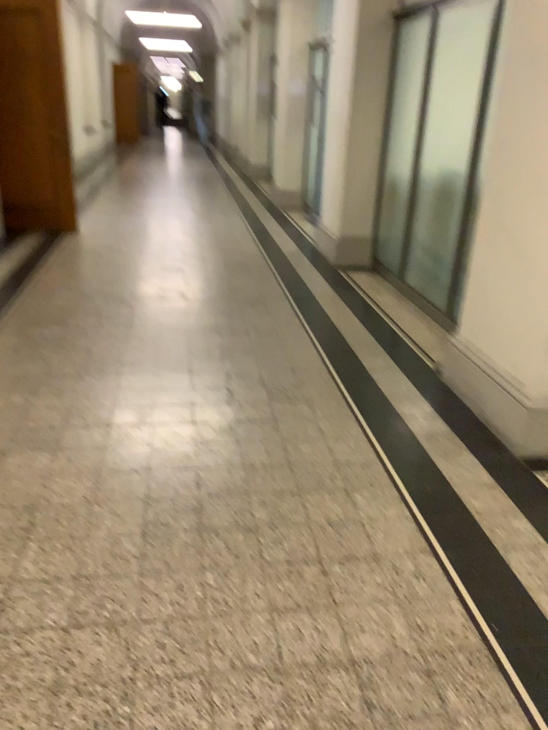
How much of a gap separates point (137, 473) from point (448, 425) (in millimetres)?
1529

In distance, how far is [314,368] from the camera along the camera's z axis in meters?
3.59

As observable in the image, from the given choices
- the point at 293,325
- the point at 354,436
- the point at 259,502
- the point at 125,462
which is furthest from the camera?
the point at 293,325

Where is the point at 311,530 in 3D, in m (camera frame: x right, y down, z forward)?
(0.13, 0.62, 2.24)

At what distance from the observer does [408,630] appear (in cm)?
183

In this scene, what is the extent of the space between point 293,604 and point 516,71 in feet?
8.04

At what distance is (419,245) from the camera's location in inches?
188

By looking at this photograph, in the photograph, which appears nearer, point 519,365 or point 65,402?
point 519,365

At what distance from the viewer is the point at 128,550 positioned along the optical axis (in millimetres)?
2096

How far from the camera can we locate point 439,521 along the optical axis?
231 centimetres

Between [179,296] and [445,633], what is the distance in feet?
11.2

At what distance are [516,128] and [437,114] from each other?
1.80 metres

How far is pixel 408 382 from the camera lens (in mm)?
3490

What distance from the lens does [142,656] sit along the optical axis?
1.71 meters

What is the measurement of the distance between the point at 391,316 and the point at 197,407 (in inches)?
80.3

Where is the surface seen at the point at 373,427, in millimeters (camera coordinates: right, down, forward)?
(483, 318, 2980)

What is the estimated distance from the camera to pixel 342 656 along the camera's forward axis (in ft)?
5.69

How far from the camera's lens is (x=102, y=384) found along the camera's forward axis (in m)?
3.27

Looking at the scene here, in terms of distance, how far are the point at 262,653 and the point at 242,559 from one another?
1.29 ft

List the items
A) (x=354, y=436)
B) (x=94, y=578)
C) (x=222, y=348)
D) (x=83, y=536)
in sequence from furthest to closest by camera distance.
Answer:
(x=222, y=348)
(x=354, y=436)
(x=83, y=536)
(x=94, y=578)

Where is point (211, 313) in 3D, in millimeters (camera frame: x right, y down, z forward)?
(-464, -357, 4414)

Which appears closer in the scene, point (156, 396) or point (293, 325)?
point (156, 396)

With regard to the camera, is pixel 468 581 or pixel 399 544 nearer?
pixel 468 581
